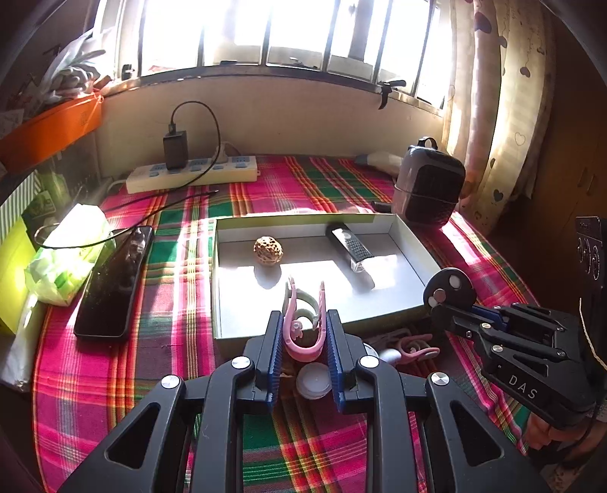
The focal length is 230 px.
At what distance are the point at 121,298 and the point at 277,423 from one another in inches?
7.34

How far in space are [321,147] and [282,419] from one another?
56.3 centimetres

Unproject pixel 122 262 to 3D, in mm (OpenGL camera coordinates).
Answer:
(-211, -6, -213)

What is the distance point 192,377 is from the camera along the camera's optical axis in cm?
15.5

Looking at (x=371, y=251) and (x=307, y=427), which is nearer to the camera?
(x=307, y=427)

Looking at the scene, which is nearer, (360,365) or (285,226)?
(360,365)

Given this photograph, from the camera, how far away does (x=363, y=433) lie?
0.457 feet

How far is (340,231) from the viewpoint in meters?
0.279

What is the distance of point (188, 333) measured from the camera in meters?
0.181

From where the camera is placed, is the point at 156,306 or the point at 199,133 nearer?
the point at 156,306

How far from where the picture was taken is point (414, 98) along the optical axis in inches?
19.30

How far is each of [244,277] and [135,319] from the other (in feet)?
0.408

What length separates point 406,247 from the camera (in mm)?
295

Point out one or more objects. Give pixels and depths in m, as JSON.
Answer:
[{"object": "shallow white box", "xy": [414, 243], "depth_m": 0.279}, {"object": "walnut", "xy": [268, 250], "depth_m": 0.235}, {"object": "pink clip", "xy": [306, 354], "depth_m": 0.102}, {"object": "plaid-covered tabletop", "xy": [182, 212], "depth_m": 0.309}]

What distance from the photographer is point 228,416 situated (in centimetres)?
5.1

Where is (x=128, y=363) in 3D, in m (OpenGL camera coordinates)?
(-0.154, -0.093, -0.146)

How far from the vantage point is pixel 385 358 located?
0.548ft

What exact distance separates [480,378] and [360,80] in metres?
0.619
